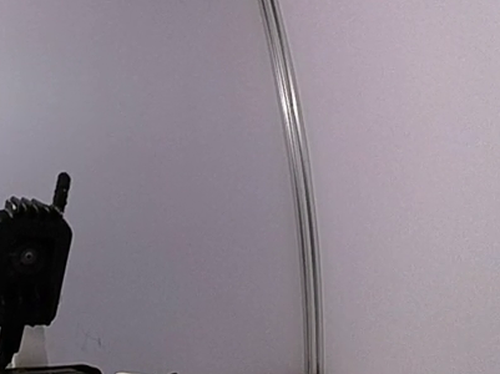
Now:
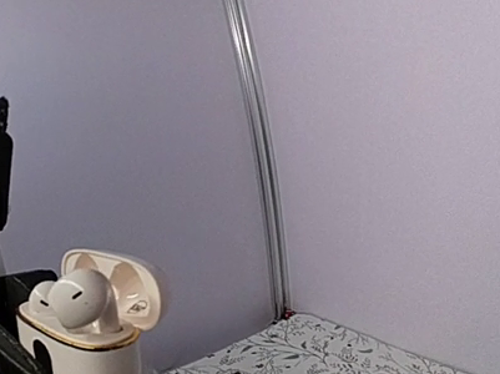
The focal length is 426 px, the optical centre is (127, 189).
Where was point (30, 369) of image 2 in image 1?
moved
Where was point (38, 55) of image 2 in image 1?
[84, 111]
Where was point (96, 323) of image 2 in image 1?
moved
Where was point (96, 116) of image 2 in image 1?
[139, 177]
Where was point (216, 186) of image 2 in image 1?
[256, 254]
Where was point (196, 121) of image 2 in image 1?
[240, 187]
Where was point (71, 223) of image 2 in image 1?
[106, 284]
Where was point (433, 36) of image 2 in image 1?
[483, 105]
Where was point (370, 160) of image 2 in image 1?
[415, 233]
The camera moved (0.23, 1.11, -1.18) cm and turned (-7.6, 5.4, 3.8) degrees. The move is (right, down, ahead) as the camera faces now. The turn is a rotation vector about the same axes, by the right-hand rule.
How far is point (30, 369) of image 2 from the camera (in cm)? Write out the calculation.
In image 1: it moved, so can't triangulate
Depth by eye ≈ 12.4 cm
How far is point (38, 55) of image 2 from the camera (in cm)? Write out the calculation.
In image 1: (84, 111)
Lens distortion: too large to triangulate
Depth by eye ≈ 69.2 cm
